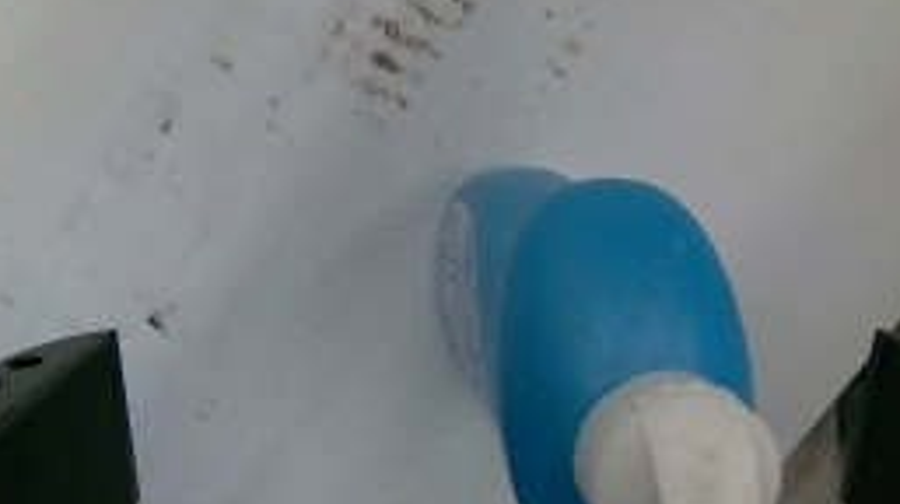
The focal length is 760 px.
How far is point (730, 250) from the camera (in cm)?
31.3
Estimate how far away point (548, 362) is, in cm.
14.6
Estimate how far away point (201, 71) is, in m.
0.284
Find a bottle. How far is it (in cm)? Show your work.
Pixel: (586, 299)
Edge pixels: (494, 418), (743, 346)
Apparent size = √((743 - 494)² + (418 - 346)²) = 259 px
Real size ≈ 5.1 cm
Distance = focal length × real size / apparent size = 760 × 5.1 / 259 = 15.0 cm
